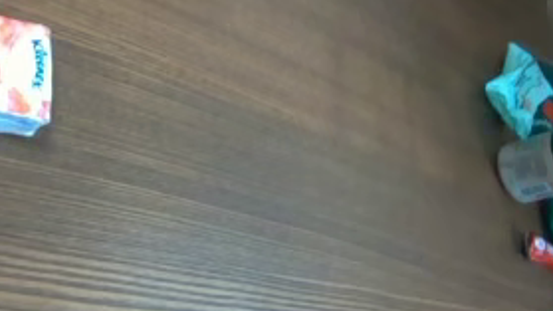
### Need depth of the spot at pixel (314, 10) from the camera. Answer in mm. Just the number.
571

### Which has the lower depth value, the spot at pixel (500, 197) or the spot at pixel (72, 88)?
spot at pixel (72, 88)

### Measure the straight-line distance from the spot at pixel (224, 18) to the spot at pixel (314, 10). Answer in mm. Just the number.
120

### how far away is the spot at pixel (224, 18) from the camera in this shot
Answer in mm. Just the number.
477

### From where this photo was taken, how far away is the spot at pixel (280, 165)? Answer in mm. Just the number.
474

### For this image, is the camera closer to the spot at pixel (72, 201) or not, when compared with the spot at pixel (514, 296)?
Yes.

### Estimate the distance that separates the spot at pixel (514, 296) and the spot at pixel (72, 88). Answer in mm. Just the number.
504

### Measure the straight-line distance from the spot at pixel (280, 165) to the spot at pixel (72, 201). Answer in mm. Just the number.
178

